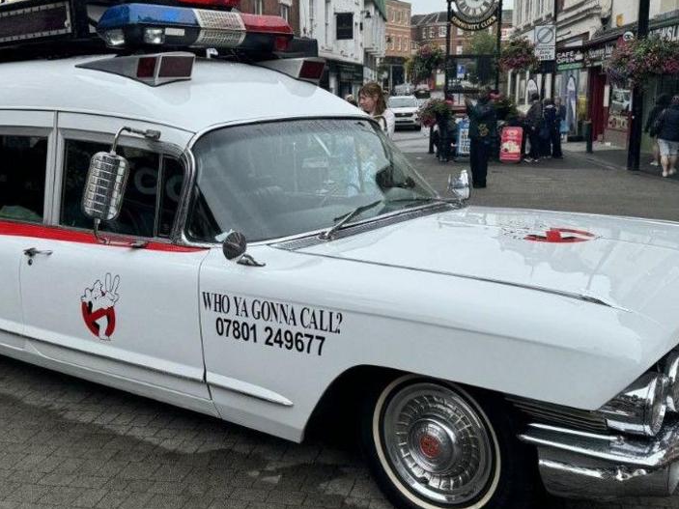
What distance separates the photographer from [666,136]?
16.1 meters

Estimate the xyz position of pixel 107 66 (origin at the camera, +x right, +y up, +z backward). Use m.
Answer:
(-1.25, 1.02, -3.96)

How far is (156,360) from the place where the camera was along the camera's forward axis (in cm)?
366

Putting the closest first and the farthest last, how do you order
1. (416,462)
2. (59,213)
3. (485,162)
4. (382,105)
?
1. (416,462)
2. (59,213)
3. (382,105)
4. (485,162)

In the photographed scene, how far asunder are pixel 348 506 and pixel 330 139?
1931 millimetres

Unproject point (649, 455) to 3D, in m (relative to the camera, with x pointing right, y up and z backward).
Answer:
(1.04, -0.67, -2.62)

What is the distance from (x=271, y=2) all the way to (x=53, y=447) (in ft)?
107

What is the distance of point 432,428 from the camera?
3058 mm

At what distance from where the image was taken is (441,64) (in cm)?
3828

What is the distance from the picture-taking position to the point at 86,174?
4000mm

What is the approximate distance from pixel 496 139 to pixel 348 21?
26.5 metres

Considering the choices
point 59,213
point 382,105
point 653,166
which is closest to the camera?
point 59,213

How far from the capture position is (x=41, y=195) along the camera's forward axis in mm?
4170

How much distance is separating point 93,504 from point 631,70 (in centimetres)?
1730

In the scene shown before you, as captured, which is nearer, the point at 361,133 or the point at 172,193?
the point at 172,193

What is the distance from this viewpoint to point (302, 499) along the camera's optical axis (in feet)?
11.3

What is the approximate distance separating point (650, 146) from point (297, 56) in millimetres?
20348

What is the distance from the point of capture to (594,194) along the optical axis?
13.5m

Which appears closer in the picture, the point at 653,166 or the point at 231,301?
the point at 231,301

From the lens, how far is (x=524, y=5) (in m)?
42.2

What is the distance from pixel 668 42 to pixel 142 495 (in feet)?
57.8

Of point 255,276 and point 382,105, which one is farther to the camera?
point 382,105

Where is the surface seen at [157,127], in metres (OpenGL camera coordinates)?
(-0.90, 0.63, -3.65)
